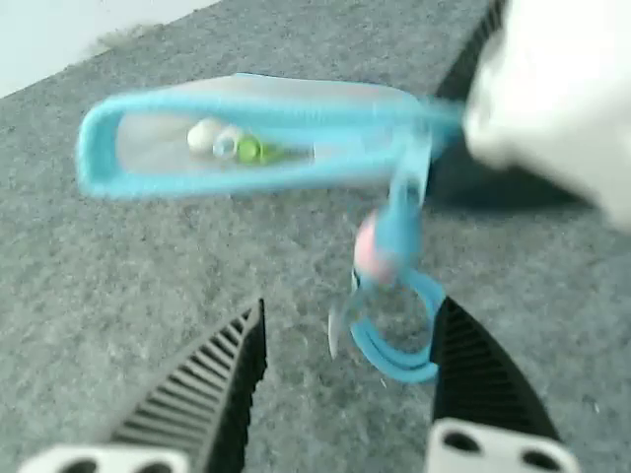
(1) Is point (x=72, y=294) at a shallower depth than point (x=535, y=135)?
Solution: no
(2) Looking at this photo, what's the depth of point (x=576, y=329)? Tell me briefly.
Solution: Point (x=576, y=329) sits about 193 millimeters away.
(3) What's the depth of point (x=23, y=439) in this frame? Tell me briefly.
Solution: 210 millimeters.
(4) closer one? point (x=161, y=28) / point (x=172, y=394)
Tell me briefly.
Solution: Point (x=172, y=394) is nearer.
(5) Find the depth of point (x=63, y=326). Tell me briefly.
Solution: About 236 millimeters.
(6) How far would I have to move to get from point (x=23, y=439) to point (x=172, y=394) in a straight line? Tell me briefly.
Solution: They're about 176 millimeters apart.
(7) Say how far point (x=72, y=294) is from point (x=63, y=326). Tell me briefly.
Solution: Around 18 millimeters.
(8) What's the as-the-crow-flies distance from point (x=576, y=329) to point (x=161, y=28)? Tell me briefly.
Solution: My estimate is 350 millimeters.
